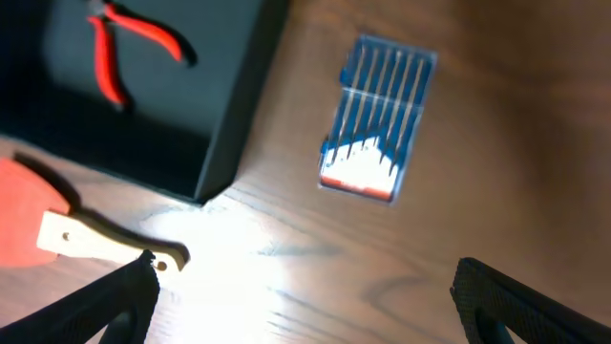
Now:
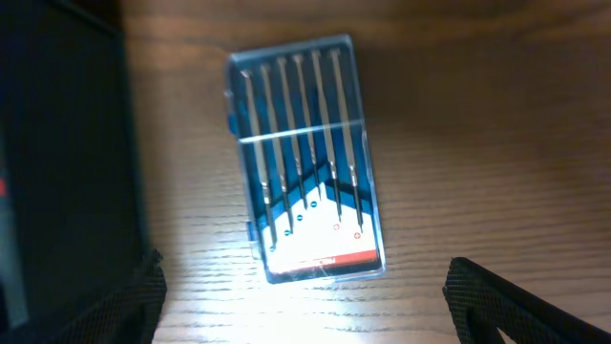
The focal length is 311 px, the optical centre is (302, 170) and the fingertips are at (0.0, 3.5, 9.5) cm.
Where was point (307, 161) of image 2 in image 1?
[376, 118]
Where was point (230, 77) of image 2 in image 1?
[355, 48]
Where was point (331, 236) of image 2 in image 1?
[368, 173]
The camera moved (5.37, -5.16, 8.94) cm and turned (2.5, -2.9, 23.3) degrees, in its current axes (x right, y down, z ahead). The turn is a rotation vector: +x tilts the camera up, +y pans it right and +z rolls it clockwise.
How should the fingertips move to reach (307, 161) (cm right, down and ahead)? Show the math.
Match in image 1: (376, 118)
Lens distortion: small
With the camera's turn undone = (376, 118) rotated by (-2.5, 2.9, -23.3) degrees = (368, 103)
Parallax in x = 368 - 307 = 61 px
Pixels from centre = 368 - 302 = 66 px
Depth = (focal length · move right - pixels from centre · move ahead) / parallax = (311 · 5.37 - 66 · 8.94) / 61 = (1670.07 - 590.04) / 61 = 1080.03 / 61 = 17.7 cm
Right of the camera = (x - centre x) · depth / focal length = (307 - 302) · 17.7 / 311 = 0.3 cm
Down from the camera = (y - centre y) · depth / focal length = (161 - 170) · 17.7 / 311 = -0.5 cm
From the fingertips = (right, down, depth) - fingertips = (0.3, -0.5, 17.7) - (0.0, 3.5, 9.5) = (0.3, -4.0, 8.2) cm
Between the fingers? no
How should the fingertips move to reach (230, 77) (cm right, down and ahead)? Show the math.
Match in image 1: (355, 48)
Lens distortion: small
With the camera's turn undone = (355, 48) rotated by (-2.5, 2.9, -23.3) degrees = (320, 48)
Parallax in x = 320 - 230 = 90 px
Pixels from centre = 320 - 302 = 18 px
Depth = (focal length · move right - pixels from centre · move ahead) / parallax = (311 · 5.37 - 18 · 8.94) / 90 = (1670.07 - 160.92) / 90 = 1509.15 / 90 = 16.8 cm
Right of the camera = (x - centre x) · depth / focal length = (230 - 302) · 16.8 / 311 = -3.9 cm
Down from the camera = (y - centre y) · depth / focal length = (77 - 170) · 16.8 / 311 = -5.0 cm
From the fingertips = (right, down, depth) - fingertips = (-3.9, -5.0, 16.8) - (0.0, 3.5, 9.5) = (-3.9, -8.5, 7.3) cm
Between the fingers? no
